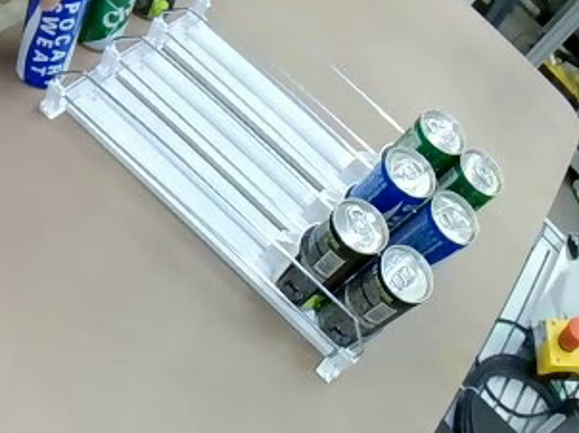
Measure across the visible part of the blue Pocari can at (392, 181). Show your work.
Actual size ~ 4.9 cm
Edge pixels: (375, 166), (418, 204)
Apparent size = sqrt((418 - 375)**2 + (204 - 166)**2) = 57 px
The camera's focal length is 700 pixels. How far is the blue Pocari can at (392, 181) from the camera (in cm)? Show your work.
Distance from the camera = focal length * actual size / apparent size = 700 * 4.9 / 57 = 60.2 cm
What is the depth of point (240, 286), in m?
0.639
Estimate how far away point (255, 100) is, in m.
0.733
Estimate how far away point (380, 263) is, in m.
0.548
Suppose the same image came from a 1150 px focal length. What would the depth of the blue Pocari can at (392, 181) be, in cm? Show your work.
Distance from the camera = focal length * actual size / apparent size = 1150 * 4.9 / 57 = 98.9 cm
